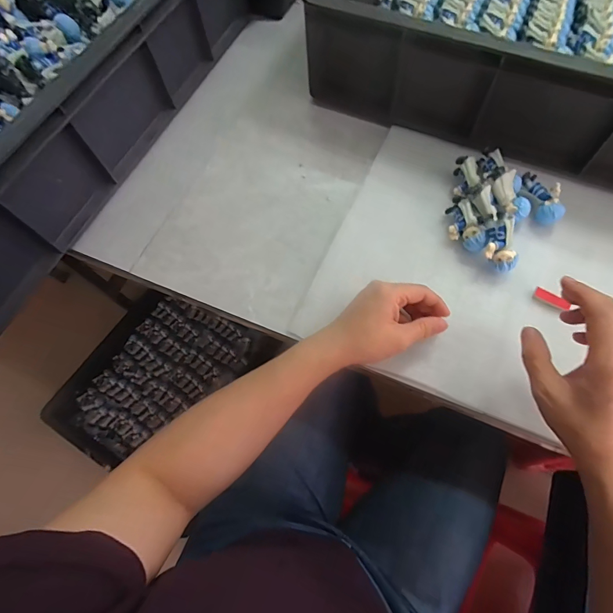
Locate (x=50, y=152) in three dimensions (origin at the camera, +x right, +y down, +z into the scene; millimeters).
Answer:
(-242, -146, 371)

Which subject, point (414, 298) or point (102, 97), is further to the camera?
point (102, 97)

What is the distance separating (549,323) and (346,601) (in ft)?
1.04

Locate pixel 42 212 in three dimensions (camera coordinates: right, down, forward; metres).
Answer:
(-0.266, -0.094, 0.393)

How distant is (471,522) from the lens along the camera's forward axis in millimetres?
456

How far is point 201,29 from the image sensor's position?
500 millimetres

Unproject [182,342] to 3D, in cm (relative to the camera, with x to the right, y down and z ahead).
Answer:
(-37.3, 11.3, 114.1)

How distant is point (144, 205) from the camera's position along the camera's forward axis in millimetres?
452

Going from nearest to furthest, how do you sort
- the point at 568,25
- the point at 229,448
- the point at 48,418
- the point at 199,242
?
the point at 229,448
the point at 199,242
the point at 568,25
the point at 48,418

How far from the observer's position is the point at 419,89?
0.43 metres

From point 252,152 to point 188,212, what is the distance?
4.55 inches

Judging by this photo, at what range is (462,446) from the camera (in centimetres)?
53.6

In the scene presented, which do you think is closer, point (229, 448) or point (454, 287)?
point (229, 448)

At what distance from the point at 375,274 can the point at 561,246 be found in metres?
0.21

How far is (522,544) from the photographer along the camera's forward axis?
0.73 m

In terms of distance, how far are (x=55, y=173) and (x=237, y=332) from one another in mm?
774

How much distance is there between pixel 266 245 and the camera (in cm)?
42.1

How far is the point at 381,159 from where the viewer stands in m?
0.45

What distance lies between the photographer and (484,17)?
0.52 m

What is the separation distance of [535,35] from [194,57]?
1.530ft

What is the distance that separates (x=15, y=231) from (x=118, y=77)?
0.19m

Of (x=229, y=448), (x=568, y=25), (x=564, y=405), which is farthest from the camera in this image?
(x=568, y=25)

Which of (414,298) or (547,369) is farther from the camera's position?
(414,298)
